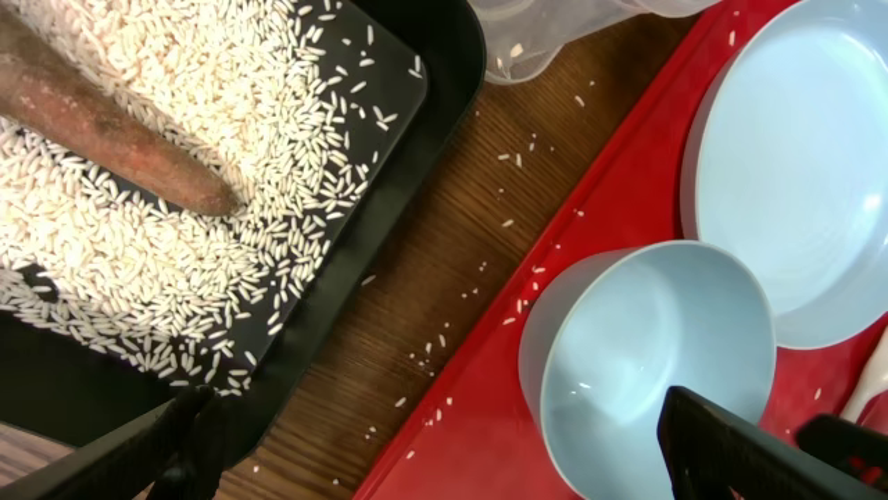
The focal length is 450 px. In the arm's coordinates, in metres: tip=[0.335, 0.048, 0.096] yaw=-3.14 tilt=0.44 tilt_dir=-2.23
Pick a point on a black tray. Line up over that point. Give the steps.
Black tray: at (72, 393)
Going straight down, the gripper lands at: (374, 299)
Gap right in the picture ≈ -0.106 m
Gap up in the picture ≈ -0.023 m
Picture right, in the arm's axes = (cos(yaw), sin(yaw)) = (cos(-3.14), sin(-3.14)) = (-1.000, -0.002)
Picture up, in the arm's axes = (-sin(yaw), cos(yaw)) = (0.002, -1.000)
Move = gap right * picture right + gap up * picture up = -0.106 * (-1.000, -0.002) + (-0.023) * (0.002, -1.000) = (0.106, 0.023) m
New position = tip + move = (0.335, 0.048) + (0.106, 0.023) = (0.441, 0.071) m
Length of the move = sqrt(0.106^2 + 0.023^2) = 0.108 m
Lined up already (within 0.02 m)? 0.108 >= 0.02, so no
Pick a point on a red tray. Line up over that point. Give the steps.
Red tray: at (469, 456)
Going straight down, the gripper lands at: (374, 299)
Gap right in the picture ≈ 0.046 m
Gap up in the picture ≈ -0.081 m
Picture right, in the arm's axes = (cos(yaw), sin(yaw)) = (cos(-3.14), sin(-3.14)) = (-1.000, -0.002)
Picture up, in the arm's axes = (-sin(yaw), cos(yaw)) = (0.002, -1.000)
Move = gap right * picture right + gap up * picture up = 0.046 * (-1.000, -0.002) + (-0.081) * (0.002, -1.000) = (-0.046, 0.081) m
New position = tip + move = (0.335, 0.048) + (-0.046, 0.081) = (0.289, 0.129) m
Length of the move = sqrt((-0.046)^2 + 0.081^2) = 0.093 m
Lined up already (within 0.02 m)? 0.093 >= 0.02, so no
